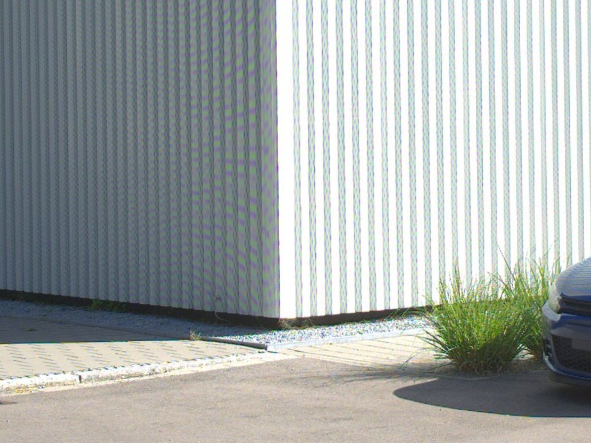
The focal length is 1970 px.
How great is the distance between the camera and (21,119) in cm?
1779

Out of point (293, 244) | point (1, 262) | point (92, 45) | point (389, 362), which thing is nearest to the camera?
point (389, 362)

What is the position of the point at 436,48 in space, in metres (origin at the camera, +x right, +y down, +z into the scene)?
(1.12, -1.36, 15.59)

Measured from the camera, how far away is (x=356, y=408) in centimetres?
1165

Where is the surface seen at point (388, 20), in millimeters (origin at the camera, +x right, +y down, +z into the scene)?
(720, -1553, 15300)

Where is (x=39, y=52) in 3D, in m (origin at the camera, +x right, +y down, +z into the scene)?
(-2.28, -1.50, 17.57)

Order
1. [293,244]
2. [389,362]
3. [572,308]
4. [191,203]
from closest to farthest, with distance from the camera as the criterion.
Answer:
[572,308] → [389,362] → [293,244] → [191,203]

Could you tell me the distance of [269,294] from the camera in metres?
15.0

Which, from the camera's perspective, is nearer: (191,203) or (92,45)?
(191,203)

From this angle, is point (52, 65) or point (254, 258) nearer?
point (254, 258)

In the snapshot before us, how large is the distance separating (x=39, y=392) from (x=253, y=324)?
3180mm

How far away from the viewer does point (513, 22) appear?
635 inches

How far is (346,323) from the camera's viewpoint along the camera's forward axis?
1512 cm

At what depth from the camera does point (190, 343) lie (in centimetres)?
1494

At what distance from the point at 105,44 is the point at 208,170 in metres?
1.77

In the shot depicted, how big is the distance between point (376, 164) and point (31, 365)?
128 inches

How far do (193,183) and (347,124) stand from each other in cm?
144

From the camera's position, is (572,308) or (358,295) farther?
(358,295)

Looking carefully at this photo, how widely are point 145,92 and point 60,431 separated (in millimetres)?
5815

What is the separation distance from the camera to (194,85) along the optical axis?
51.4 ft

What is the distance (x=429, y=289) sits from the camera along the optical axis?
51.3ft

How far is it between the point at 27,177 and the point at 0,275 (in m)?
1.06

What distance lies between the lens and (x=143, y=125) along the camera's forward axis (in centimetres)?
1627
